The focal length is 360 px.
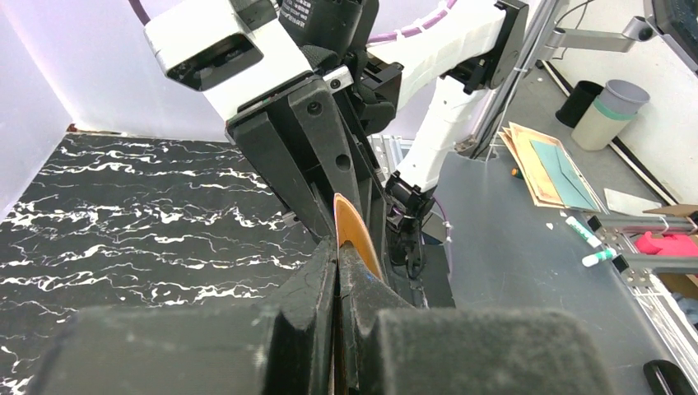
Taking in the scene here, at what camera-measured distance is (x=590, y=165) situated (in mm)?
2259

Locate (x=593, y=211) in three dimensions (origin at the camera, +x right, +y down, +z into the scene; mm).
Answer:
(598, 26, 838)

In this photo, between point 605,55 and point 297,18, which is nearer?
point 297,18

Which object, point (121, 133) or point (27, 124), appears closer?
point (27, 124)

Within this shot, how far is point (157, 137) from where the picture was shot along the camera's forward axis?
845 millimetres

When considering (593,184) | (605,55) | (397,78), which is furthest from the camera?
(605,55)

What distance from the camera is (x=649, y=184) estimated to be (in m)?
2.181

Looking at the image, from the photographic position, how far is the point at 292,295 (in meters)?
0.086

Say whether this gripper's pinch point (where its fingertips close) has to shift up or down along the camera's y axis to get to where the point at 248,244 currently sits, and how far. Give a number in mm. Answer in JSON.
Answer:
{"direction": "down", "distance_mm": 66}

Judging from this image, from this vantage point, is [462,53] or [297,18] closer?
[297,18]

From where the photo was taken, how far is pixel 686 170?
2.034 m

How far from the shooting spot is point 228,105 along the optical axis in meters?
0.198

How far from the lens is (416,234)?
701 mm

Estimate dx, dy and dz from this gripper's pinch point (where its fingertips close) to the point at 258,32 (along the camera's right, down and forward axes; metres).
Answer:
(-0.041, -0.105, 0.034)

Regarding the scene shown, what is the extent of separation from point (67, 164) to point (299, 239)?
21.05 inches

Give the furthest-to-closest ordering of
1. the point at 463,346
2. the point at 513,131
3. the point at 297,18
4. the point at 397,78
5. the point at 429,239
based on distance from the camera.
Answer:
the point at 513,131 → the point at 429,239 → the point at 397,78 → the point at 297,18 → the point at 463,346

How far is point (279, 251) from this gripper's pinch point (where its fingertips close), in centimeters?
54.4

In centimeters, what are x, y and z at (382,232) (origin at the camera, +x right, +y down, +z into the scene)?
(2.5, 2.0, 22.7)

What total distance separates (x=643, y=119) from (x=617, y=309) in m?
2.262

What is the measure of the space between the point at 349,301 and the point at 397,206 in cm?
58.8

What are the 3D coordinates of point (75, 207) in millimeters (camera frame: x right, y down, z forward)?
(-520, 13, 685)

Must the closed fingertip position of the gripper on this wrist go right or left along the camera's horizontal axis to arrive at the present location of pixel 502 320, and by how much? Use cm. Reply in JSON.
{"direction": "right", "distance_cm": 1.7}

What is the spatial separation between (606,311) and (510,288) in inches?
7.38

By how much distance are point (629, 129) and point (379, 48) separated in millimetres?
2803

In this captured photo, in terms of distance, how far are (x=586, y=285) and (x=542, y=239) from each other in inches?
4.80

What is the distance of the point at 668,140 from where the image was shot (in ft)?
6.979

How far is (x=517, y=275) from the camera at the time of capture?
70.4 centimetres
